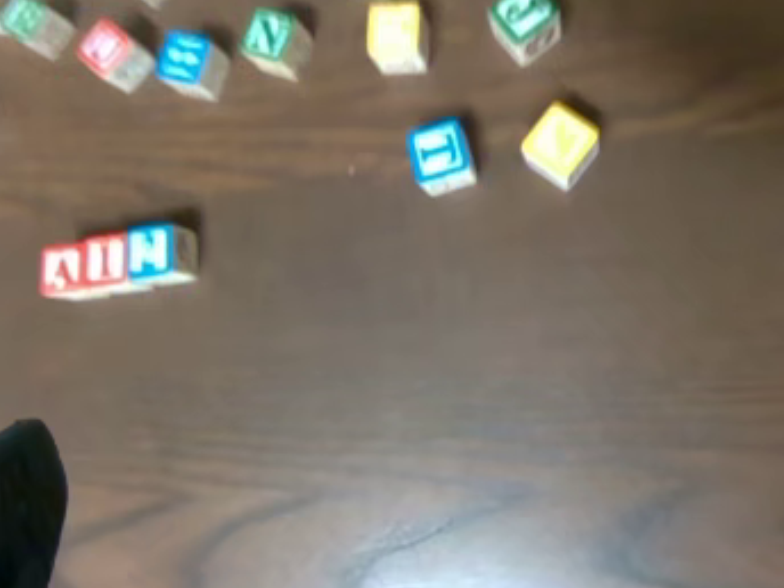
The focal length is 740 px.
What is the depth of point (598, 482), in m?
0.376
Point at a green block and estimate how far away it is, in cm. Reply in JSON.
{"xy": [523, 7], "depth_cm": 41.2}
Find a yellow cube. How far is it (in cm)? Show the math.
Position in the image: (397, 17)
Opposite edges: (397, 1), (397, 74)
Span in the image = 74 - 1 = 73 px
True span ~ 4.2 cm
Distance from the camera = focal length * true span / span in the image = 740 * 4.2 / 73 = 42.6 cm
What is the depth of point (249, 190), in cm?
46.1
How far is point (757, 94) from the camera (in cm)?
40.1
